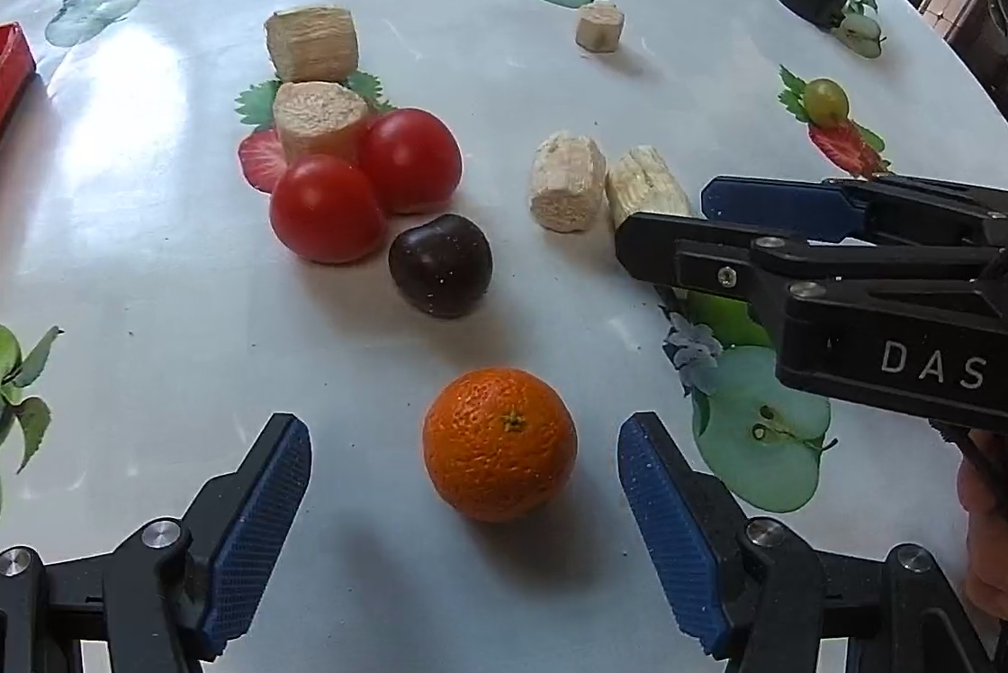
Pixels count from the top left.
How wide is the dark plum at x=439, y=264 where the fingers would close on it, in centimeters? roughly 2.8 centimeters
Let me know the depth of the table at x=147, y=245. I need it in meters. Approximately 0.163 meters.
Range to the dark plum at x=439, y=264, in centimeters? Maybe 14.8 centimeters.
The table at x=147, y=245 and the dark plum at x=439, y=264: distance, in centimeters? ~10.0 centimeters
